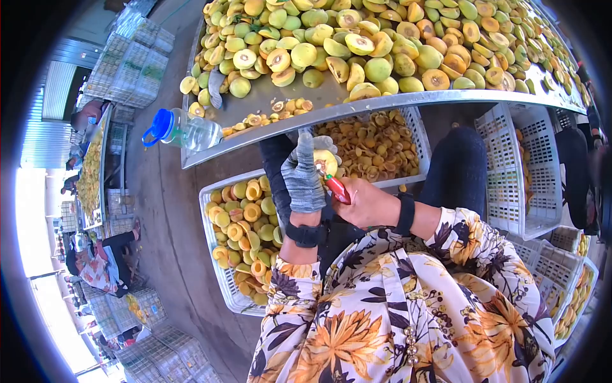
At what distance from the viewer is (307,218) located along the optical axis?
11.68 inches

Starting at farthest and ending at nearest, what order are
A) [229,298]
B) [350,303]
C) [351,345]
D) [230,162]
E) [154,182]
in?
[154,182] → [230,162] → [229,298] → [350,303] → [351,345]

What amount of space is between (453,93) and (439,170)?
0.593 feet

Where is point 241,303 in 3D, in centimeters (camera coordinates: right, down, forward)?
(-31.4, 44.7, 70.7)

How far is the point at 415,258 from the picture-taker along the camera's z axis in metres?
0.250

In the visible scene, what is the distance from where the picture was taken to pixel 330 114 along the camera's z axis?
36.9 cm

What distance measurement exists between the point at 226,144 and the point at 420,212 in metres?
0.450

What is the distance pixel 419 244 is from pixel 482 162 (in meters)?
0.228

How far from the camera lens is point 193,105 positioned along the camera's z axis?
0.470 meters

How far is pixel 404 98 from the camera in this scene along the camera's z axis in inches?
12.86

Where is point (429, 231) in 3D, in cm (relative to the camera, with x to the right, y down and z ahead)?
(16.0, 4.7, 24.0)

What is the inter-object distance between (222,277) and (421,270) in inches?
28.48

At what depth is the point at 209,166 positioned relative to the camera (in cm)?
99.3

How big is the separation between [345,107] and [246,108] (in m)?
0.313

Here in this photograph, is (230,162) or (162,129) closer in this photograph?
(162,129)

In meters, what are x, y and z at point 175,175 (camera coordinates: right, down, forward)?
(-0.928, -0.146, 1.059)

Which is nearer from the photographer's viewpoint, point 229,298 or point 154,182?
point 229,298

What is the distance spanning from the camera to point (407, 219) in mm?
249

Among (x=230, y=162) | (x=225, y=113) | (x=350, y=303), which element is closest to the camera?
(x=350, y=303)

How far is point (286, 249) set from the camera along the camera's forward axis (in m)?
0.313

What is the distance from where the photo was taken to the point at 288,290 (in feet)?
0.965

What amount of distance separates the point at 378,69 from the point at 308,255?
0.389 meters

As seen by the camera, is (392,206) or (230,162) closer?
(392,206)
